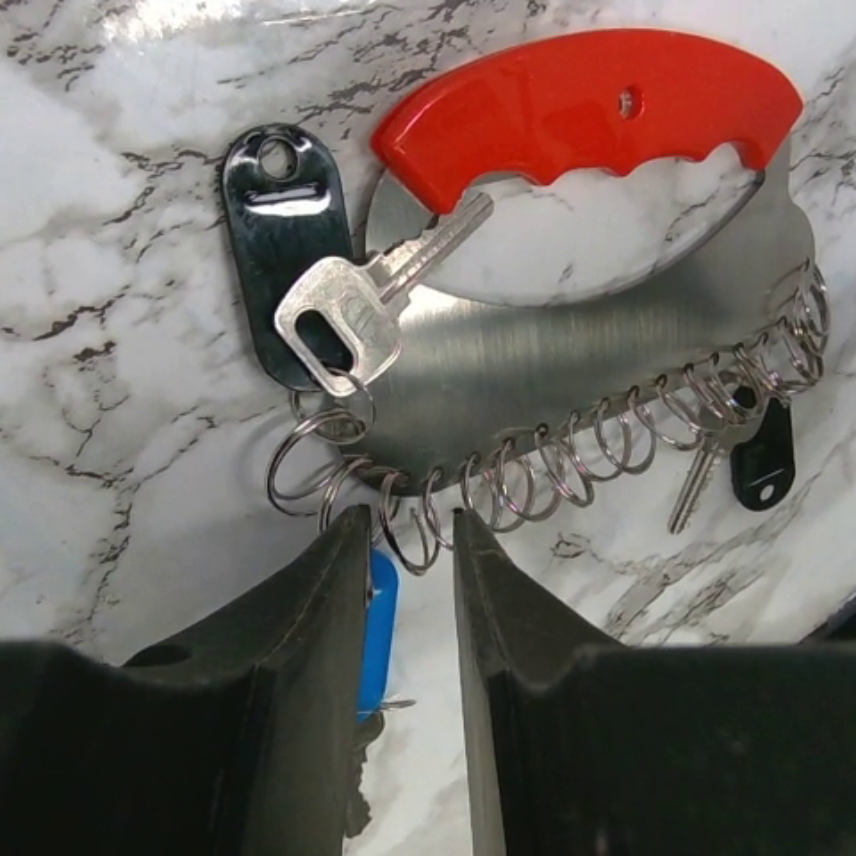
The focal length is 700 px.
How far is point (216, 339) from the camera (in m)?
0.13
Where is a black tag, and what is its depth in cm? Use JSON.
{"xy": [284, 232], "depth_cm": 12.7}
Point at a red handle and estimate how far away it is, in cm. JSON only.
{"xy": [576, 106], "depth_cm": 14.4}
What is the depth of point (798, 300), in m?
0.20
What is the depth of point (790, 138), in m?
0.18
